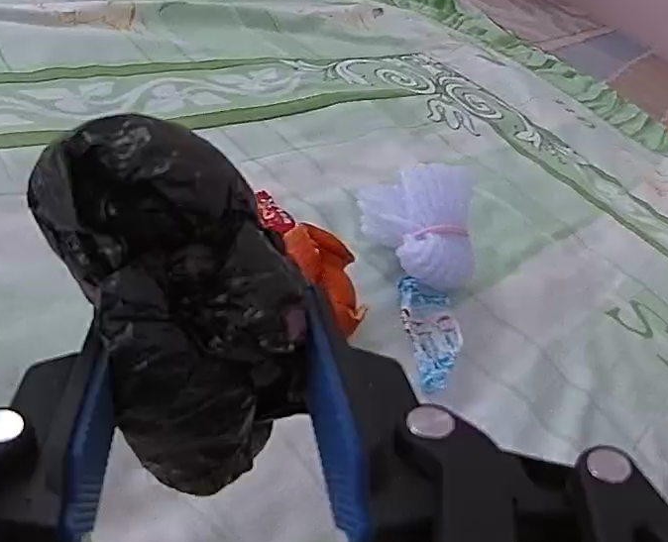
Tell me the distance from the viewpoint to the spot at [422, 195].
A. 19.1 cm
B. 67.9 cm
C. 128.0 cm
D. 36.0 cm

D.

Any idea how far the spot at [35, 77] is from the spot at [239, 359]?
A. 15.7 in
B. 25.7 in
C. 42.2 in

A.

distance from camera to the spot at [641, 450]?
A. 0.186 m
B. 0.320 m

B.

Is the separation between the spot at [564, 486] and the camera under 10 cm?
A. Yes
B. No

A.

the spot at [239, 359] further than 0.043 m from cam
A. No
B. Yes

B.

